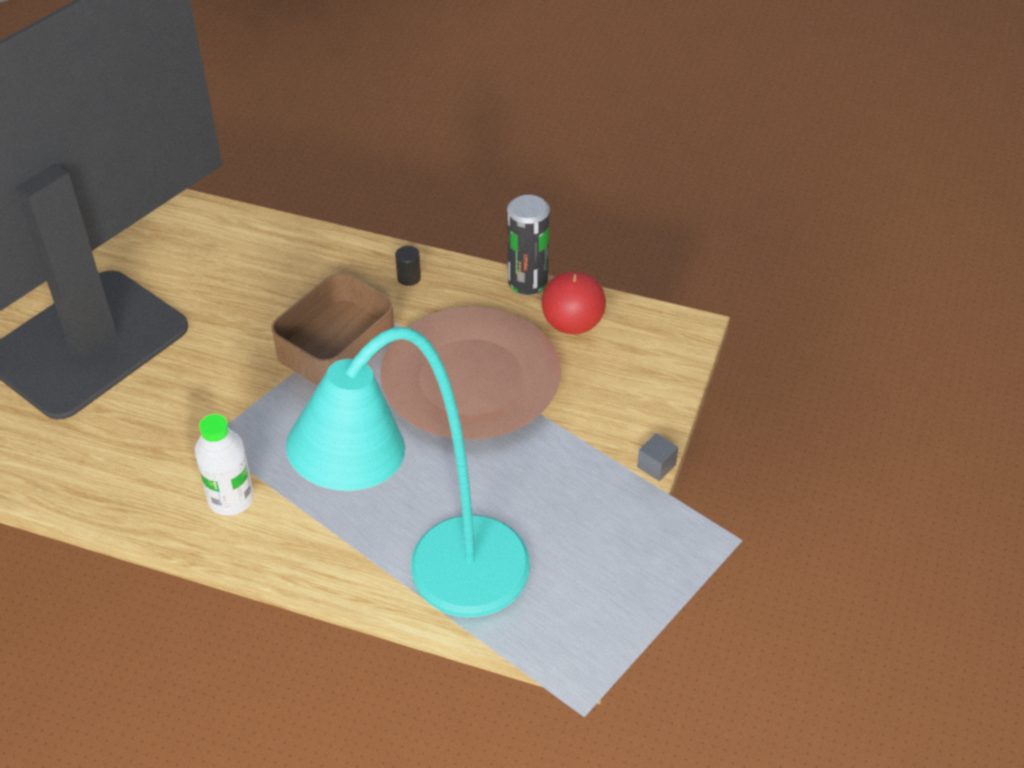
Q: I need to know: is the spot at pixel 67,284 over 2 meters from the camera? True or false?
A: False
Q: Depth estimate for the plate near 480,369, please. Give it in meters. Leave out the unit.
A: 1.79
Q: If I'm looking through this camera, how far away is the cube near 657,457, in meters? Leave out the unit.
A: 1.66
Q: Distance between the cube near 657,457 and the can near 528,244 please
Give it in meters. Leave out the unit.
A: 0.34
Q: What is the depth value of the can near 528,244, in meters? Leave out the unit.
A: 1.81
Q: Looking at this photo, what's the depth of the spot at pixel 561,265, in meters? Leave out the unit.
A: 3.11
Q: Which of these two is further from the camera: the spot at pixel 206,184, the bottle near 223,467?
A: spot at pixel 206,184
